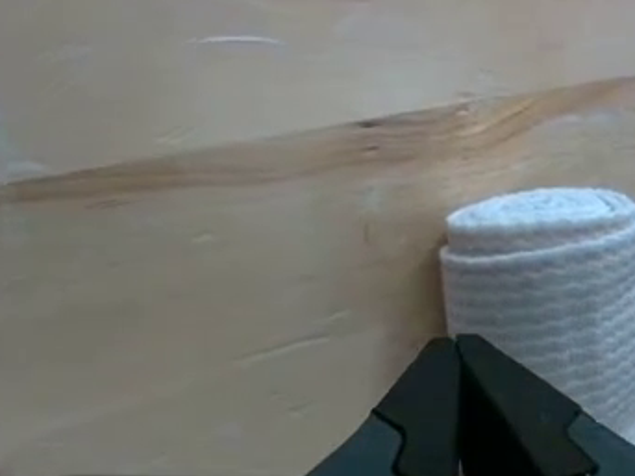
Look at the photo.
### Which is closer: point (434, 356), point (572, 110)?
point (434, 356)

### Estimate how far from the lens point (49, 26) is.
10.4 cm

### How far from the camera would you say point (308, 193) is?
12.3 cm

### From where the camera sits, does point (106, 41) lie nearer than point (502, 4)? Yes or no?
yes

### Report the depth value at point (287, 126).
12.0 cm

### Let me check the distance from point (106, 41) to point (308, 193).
4.4 cm

